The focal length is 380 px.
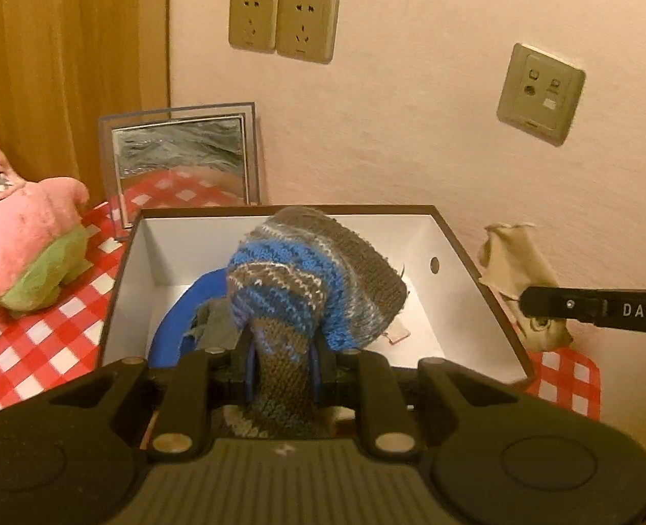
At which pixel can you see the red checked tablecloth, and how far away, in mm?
(14, 352), 324 mm

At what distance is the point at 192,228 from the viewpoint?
39.6cm

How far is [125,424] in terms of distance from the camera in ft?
0.223

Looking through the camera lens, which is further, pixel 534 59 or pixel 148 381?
pixel 534 59

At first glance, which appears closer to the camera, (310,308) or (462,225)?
(310,308)

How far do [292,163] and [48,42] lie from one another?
0.397 m

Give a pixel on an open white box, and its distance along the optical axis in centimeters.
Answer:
(173, 250), 41.0 centimeters

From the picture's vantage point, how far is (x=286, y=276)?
14.5 centimetres

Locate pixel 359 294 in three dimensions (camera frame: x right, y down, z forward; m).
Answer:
(0.016, 0.014, 0.165)

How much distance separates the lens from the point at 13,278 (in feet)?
1.032

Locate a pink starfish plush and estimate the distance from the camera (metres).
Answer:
(14, 229), 0.309 metres

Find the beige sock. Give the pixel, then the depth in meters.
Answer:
[514,254], 0.232 meters

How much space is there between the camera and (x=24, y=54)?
12.52 inches

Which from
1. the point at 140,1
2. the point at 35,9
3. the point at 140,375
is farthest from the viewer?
the point at 140,1

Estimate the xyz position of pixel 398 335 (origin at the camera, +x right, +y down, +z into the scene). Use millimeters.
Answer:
(89, 85, 435)

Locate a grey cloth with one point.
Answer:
[213, 326]

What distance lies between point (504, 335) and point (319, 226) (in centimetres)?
23.2

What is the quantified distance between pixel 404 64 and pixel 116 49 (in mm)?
415

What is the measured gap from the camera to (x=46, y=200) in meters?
0.350

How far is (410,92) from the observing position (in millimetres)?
407

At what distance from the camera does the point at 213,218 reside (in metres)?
0.394

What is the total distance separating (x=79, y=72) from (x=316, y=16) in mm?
339
